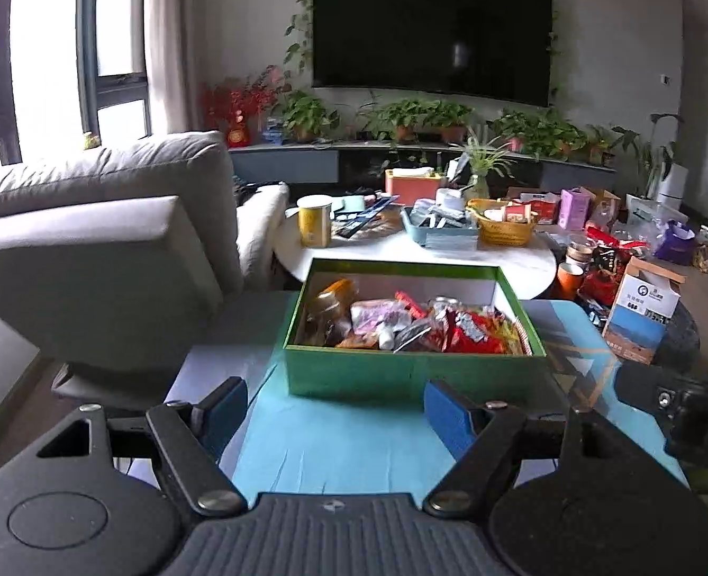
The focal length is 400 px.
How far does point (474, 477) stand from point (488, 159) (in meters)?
1.301

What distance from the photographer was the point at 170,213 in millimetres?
470

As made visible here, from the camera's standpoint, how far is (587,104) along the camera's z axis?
2.330 m

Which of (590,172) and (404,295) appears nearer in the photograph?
(404,295)

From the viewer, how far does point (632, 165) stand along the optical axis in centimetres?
246.1

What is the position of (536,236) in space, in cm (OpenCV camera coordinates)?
(55.8, -15.6, 111.5)

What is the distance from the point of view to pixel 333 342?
45.4 centimetres

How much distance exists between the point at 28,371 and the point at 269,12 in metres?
2.332

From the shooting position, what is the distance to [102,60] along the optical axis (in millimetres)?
1475

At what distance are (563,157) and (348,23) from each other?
1.656 meters

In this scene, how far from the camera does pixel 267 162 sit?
2300 millimetres

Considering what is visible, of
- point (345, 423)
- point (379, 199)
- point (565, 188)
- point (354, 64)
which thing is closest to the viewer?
point (345, 423)

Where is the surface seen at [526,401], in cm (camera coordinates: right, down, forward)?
(20.1, 12.9, 41.5)

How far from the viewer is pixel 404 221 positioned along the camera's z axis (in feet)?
3.434

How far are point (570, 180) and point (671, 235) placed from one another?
32.53 inches

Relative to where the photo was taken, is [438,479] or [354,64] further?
[354,64]

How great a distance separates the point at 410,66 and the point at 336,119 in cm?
59.9

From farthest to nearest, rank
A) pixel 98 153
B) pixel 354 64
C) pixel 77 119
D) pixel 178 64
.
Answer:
pixel 354 64, pixel 178 64, pixel 77 119, pixel 98 153

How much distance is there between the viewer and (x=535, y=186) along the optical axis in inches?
96.32

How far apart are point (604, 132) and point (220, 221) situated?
2963mm

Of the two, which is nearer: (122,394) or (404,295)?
(404,295)

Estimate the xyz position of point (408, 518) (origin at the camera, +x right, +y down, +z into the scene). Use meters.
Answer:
(0.009, 0.035, 0.053)

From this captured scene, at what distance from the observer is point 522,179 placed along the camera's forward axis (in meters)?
2.427
